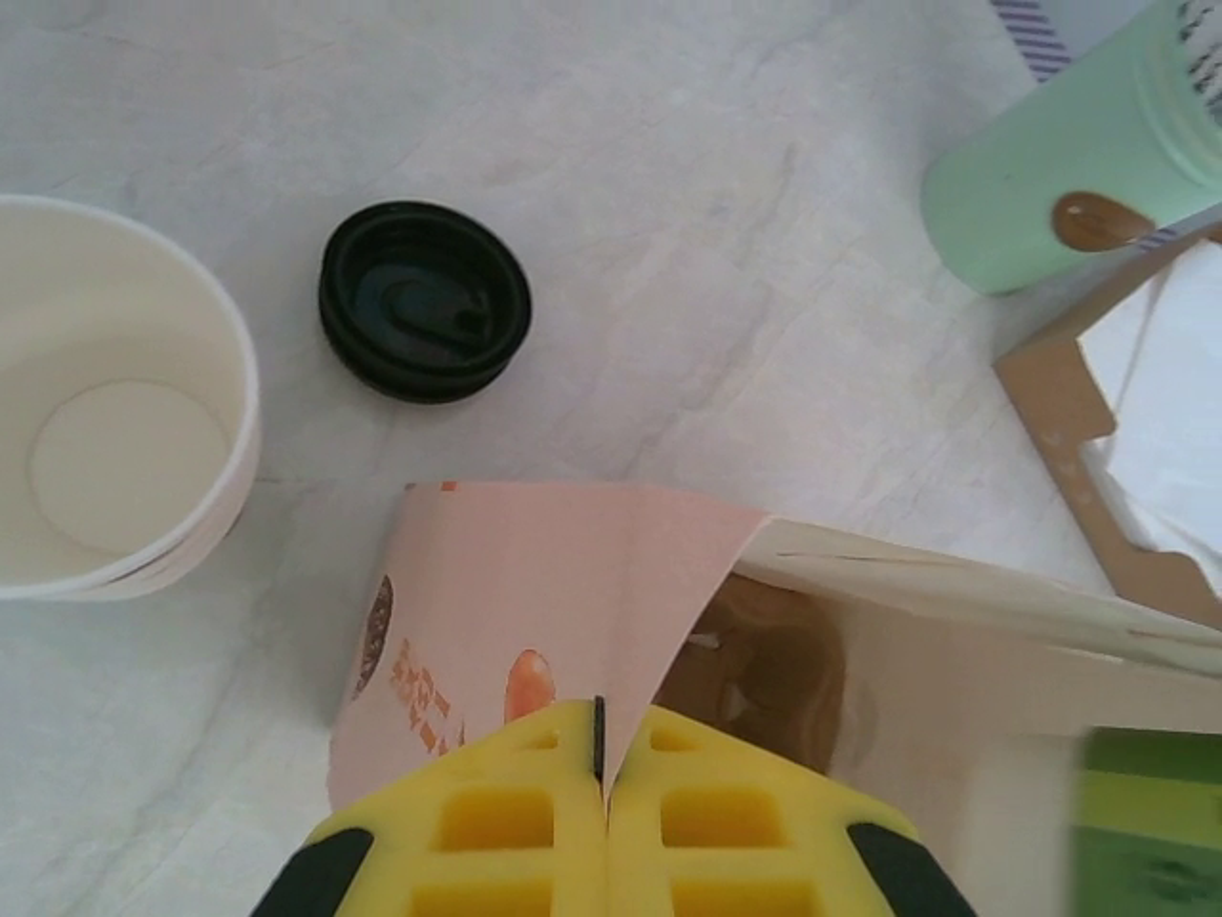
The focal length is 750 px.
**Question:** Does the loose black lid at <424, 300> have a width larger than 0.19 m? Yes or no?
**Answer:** no

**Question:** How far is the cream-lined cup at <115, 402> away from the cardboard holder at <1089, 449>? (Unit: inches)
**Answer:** 19.8 in

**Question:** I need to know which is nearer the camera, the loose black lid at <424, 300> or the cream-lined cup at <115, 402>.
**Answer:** the cream-lined cup

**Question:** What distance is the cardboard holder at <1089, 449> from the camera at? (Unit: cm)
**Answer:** 45.1 cm

